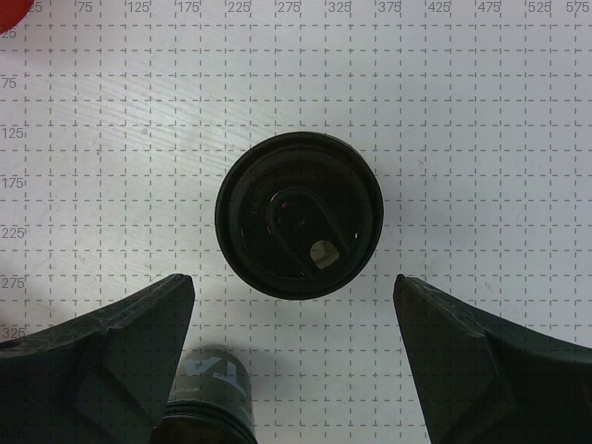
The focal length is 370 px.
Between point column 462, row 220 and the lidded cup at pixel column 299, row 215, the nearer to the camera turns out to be the lidded cup at pixel column 299, row 215.
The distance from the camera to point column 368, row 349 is 310 mm.
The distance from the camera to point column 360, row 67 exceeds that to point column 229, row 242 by 85 mm.
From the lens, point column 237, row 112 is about 273 mm away.
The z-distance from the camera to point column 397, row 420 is 323 mm.
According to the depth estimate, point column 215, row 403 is 212 mm from the camera.
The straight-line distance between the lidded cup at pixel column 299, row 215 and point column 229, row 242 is 39 mm.
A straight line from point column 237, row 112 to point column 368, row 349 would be 222 mm long.
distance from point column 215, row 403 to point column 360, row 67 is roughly 251 mm
